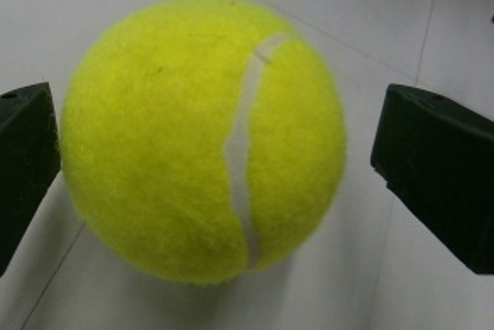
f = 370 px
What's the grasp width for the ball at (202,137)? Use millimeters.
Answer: 56 millimeters
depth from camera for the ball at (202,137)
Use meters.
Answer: 0.060 meters
